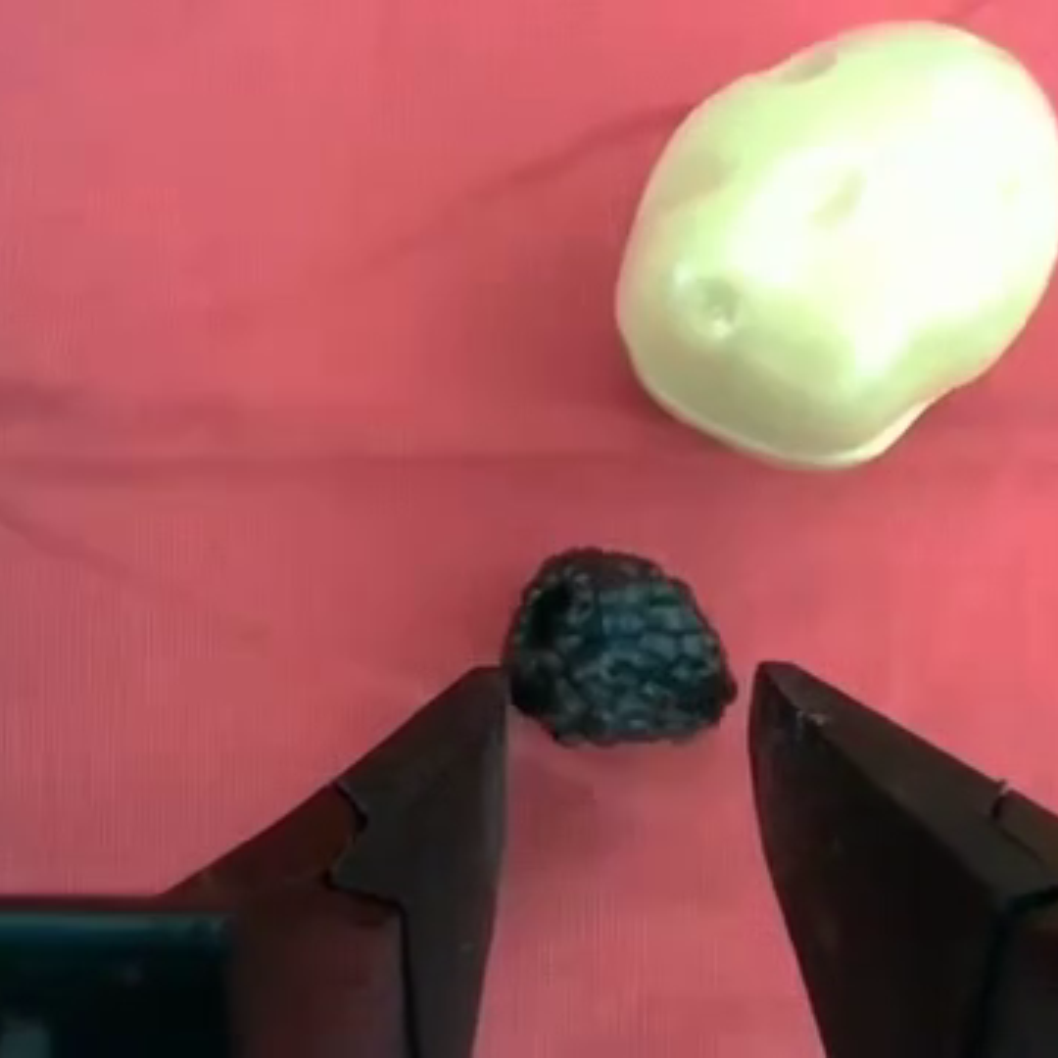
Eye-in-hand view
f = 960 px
Across, is the tan potato bigger than 2.1 centimetres? Reply YES or NO. -> YES
I want to know how far the tan potato is from the camera. No need to be exact. Don't use digits. -> ten centimetres
Estimate the true distance between the tan potato @ [847, 239] and the small dark berry @ [618, 648]. No need to be exact. Don't use digits. -> five centimetres
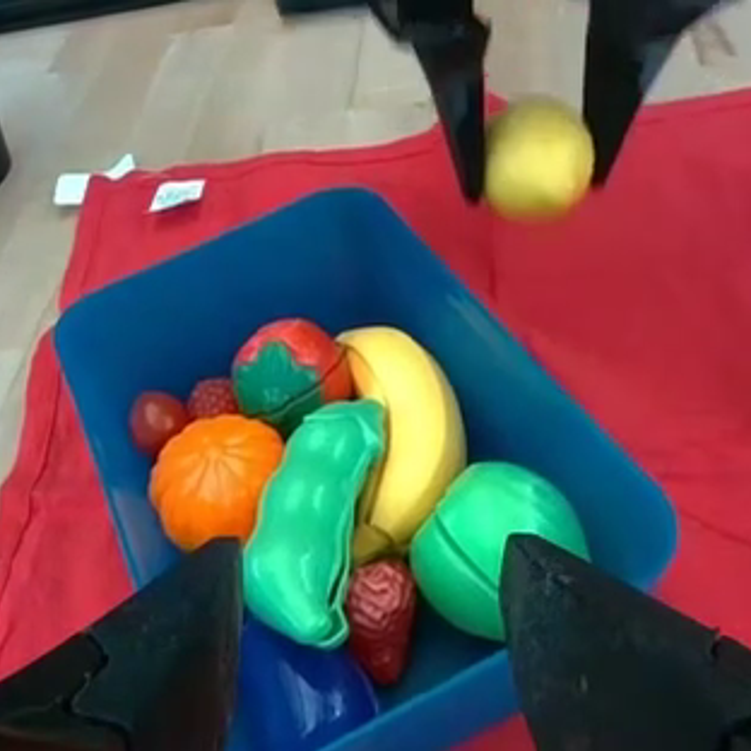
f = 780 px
Across, is the green pepper bigger than 6 centimetres? Reply YES or NO. -> NO
I want to know how far the banana is from the camera. No need to be exact. Don't use digits. -> twenty-six centimetres
Estimate the true distance between the green pepper @ [318, 516] and the banana @ [422, 420]. No need to be exact. Don't use digits. -> six centimetres
